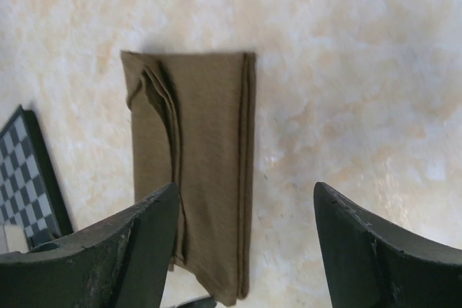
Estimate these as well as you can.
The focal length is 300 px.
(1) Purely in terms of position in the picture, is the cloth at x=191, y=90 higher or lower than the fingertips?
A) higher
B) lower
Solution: A
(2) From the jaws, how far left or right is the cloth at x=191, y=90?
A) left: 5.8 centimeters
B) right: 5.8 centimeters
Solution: A
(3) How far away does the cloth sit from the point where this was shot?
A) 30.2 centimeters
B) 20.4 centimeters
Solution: A
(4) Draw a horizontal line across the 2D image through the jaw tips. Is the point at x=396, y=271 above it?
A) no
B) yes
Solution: A
